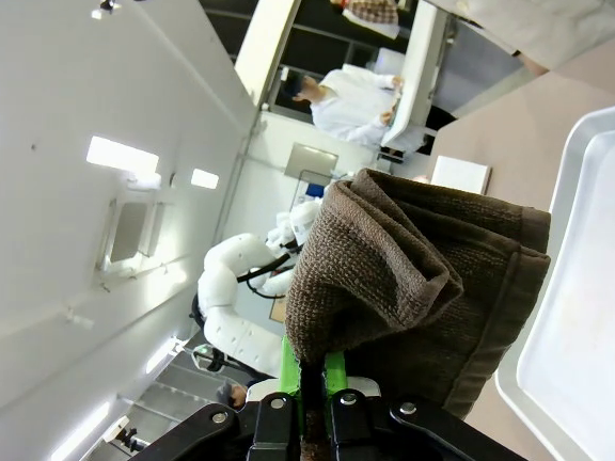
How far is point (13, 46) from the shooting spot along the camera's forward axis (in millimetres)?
1271

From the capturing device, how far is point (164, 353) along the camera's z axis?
460.2cm

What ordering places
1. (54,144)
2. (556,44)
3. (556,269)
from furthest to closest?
(54,144)
(556,44)
(556,269)

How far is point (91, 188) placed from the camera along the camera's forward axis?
2325 millimetres

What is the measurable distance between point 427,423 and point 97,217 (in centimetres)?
284.4

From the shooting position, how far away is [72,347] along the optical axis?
8.002 ft

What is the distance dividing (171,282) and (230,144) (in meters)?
2.006

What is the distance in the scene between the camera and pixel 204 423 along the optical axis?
0.295 feet

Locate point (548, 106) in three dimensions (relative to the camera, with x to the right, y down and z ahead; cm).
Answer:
(38.1, -19.8, 51.5)

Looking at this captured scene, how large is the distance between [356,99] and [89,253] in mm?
2089

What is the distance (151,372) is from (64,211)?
9.176 ft

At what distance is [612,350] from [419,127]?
1.798 metres

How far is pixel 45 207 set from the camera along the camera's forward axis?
6.224ft

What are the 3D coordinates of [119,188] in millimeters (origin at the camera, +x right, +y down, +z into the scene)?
(-1411, -323, 2694)

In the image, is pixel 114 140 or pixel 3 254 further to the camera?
pixel 114 140

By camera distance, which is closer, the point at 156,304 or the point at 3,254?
the point at 3,254

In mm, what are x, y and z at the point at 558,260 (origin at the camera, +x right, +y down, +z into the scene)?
(306, 35, 407)

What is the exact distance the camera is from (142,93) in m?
2.624

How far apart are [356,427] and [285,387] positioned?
0.026 meters

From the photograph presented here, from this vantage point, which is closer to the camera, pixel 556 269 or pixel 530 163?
pixel 556 269

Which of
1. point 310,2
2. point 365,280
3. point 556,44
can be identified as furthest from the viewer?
point 310,2

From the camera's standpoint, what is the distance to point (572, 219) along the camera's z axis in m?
0.399

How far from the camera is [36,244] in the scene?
6.175 feet
